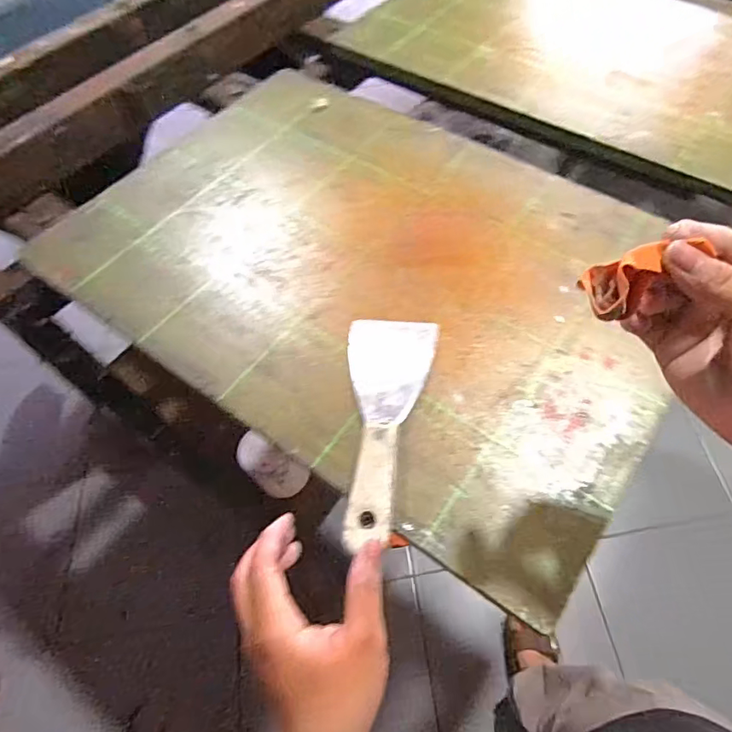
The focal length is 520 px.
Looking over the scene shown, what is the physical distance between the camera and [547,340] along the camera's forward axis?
1.425 ft

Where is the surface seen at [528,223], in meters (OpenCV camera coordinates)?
(0.163, -0.143, 0.508)

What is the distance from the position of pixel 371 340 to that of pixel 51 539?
3.939 ft

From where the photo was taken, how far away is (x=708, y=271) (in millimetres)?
208

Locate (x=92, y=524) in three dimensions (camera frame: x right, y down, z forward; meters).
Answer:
(-0.651, 0.381, 1.343)

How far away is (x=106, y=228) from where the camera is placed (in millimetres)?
558

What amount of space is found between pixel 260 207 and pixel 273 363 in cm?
19.2

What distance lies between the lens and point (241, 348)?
468 mm

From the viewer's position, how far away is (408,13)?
0.720 meters

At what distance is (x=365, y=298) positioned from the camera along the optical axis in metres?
0.481

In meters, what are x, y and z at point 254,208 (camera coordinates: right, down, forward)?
(-0.113, -0.163, 0.556)

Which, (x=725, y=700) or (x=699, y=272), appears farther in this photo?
(x=725, y=700)

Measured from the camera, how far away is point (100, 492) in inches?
54.10

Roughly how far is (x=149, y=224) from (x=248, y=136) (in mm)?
157

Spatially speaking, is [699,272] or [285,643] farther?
[285,643]

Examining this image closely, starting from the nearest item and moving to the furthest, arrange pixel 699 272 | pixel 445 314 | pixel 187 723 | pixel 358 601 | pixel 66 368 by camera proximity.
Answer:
1. pixel 699 272
2. pixel 358 601
3. pixel 445 314
4. pixel 66 368
5. pixel 187 723

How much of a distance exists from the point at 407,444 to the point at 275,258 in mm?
232

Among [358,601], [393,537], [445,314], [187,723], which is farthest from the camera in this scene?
[187,723]

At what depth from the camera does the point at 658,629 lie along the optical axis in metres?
0.552

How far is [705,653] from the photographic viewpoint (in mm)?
522

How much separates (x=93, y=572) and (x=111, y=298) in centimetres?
102.6

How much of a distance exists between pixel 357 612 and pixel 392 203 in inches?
15.50

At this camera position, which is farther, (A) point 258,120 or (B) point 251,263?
(A) point 258,120
